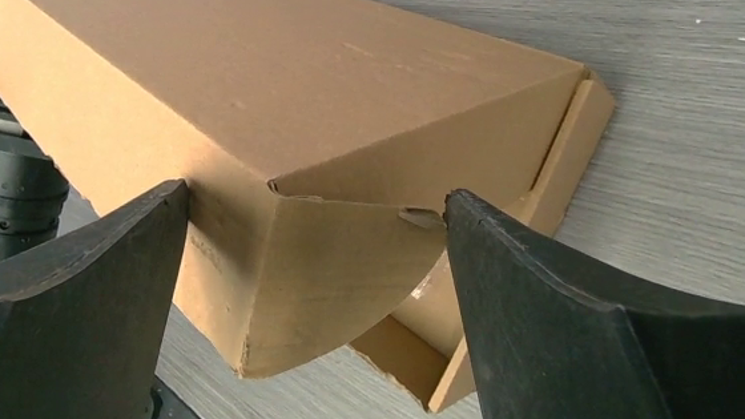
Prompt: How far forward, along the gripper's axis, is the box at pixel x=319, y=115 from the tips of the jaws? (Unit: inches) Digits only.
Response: 1.0

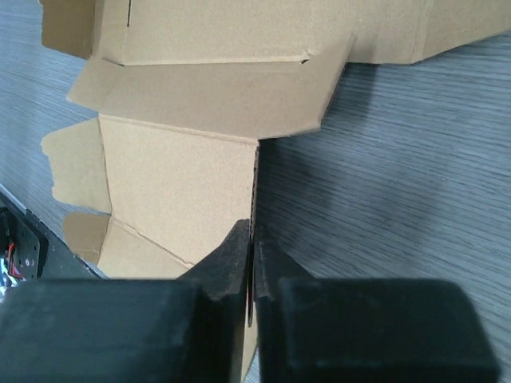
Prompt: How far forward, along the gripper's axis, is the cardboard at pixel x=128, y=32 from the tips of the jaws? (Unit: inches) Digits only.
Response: 7.1

